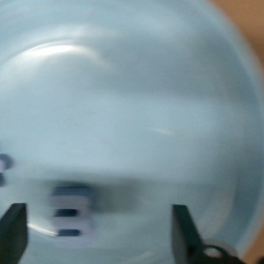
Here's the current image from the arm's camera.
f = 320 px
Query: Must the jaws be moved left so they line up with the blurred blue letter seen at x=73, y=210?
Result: yep
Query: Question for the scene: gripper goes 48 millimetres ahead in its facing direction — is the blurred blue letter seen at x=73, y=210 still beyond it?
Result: nope
